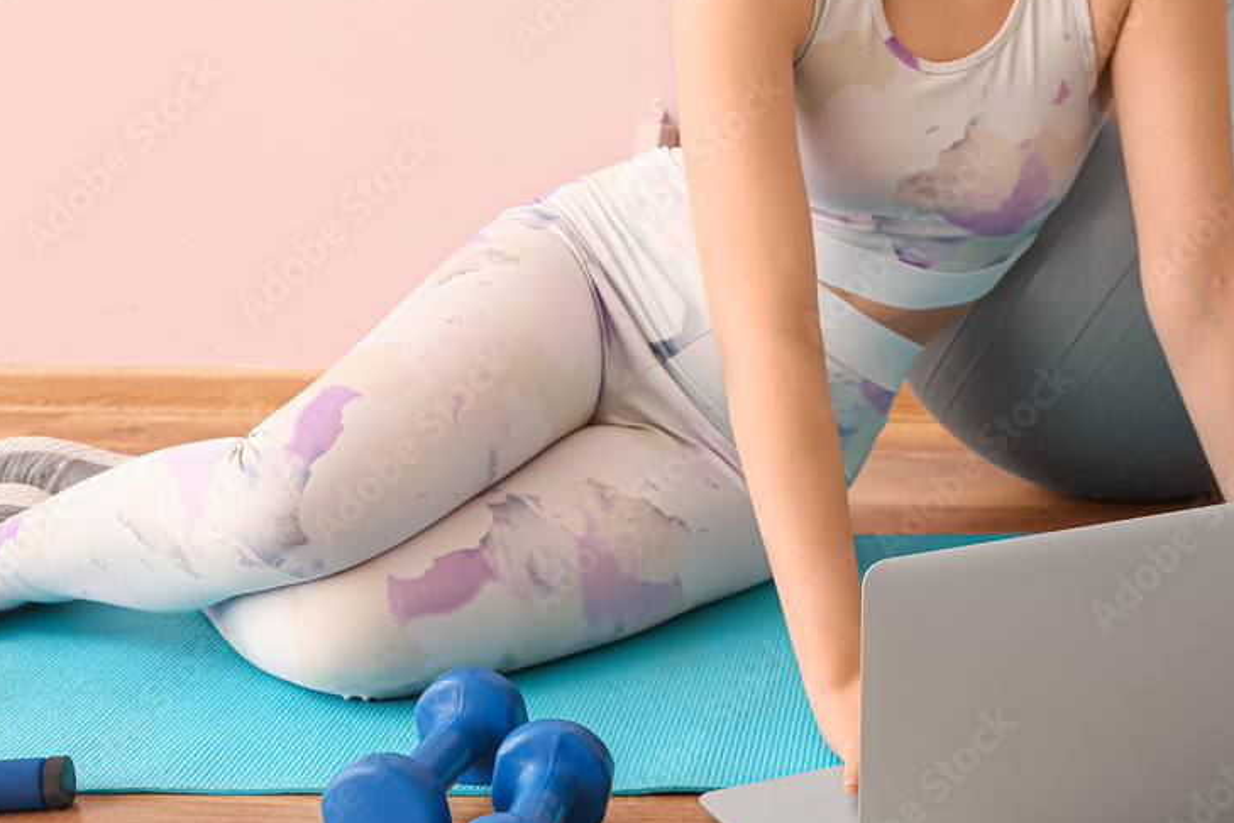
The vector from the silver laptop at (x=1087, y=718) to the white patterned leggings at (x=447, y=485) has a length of 53 cm.
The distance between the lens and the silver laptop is 102 cm.
